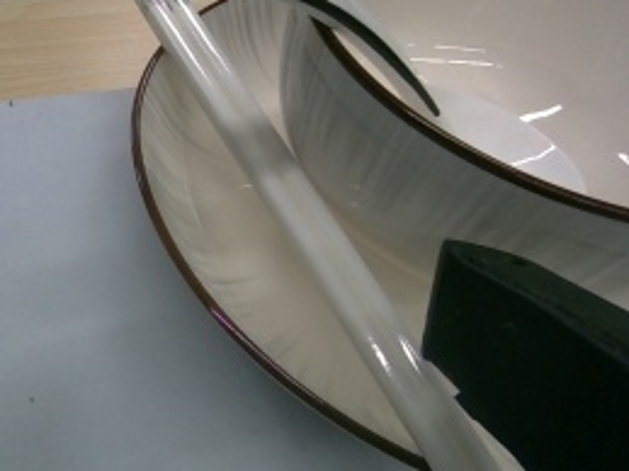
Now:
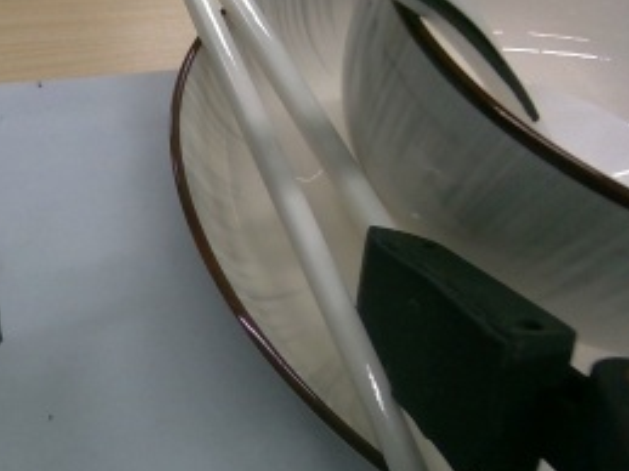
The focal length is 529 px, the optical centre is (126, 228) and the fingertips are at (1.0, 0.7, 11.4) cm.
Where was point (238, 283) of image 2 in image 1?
[201, 270]
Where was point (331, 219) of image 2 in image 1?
[288, 209]
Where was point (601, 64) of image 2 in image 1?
[496, 70]
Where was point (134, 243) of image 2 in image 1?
[102, 243]
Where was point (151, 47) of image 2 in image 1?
[112, 68]
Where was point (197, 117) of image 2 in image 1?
[156, 126]
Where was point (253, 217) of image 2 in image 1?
[211, 214]
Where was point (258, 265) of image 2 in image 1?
[218, 256]
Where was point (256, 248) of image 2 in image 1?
[215, 241]
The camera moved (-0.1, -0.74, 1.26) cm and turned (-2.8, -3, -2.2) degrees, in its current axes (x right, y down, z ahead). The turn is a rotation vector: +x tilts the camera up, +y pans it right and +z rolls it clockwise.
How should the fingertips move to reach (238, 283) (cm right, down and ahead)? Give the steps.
In image 1: (201, 270)
Lens distortion: small
Without the rotation = (201, 270) rotated by (2.8, 3, 2.2) degrees = (228, 248)
Disparity in y = 248 − 283 = -35 px
Pixels from centre = 248 − 228 = 20 px
Depth = (focal length × move down − pixels from centre × move ahead) ÷ disparity = (529 × (-0.74) − 20 × 1.26) ÷ (-35) = (-391.46 − 25.2) ÷ (-35) = -416.66 ÷ (-35) = 11.9 cm
Right of the camera = (x − centre x) × depth ÷ focal length = (238 − 126) × 11.9 ÷ 529 = 2.5 cm
Down from the camera = (y − centre y) × depth ÷ focal length = (283 − 228) × 11.9 ÷ 529 = 1.2 cm
Offset = (right, down, depth) − fingertips = (2.5, 1.2, 11.9) − (1.0, 0.7, 11.4) = (1.5, 0.5, 0.5) cm
Would closing now pinch that exact spot? yes
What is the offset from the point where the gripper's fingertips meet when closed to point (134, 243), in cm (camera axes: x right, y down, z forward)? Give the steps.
In image 1: (102, 243)
Lens distortion: small
Without the rotation = (102, 243) rotated by (2.8, 3, 2.2) degrees = (130, 217)
Disparity in y = 217 − 243 = -26 px
Pixels from centre = 217 − 228 = -11 px
Depth = (focal length × move down − pixels from centre × move ahead) ÷ disparity = (529 × (-0.74) − (-11) × 1.26) ÷ (-26) = (-391.46 − (-13.86)) ÷ (-26) = -377.6 ÷ (-26) = 14.5 cm
Right of the camera = (x − centre x) × depth ÷ focal length = (134 − 126) × 14.5 ÷ 529 = 0.2 cm
Down from the camera = (y − centre y) × depth ÷ focal length = (243 − 228) × 14.5 ÷ 529 = 0.4 cm
Offset = (right, down, depth) − fingertips = (0.2, 0.4, 14.5) − (1.0, 0.7, 11.4) = (-0.8, -0.3, 3.1) cm
Would closing now pinch that exact spot? no
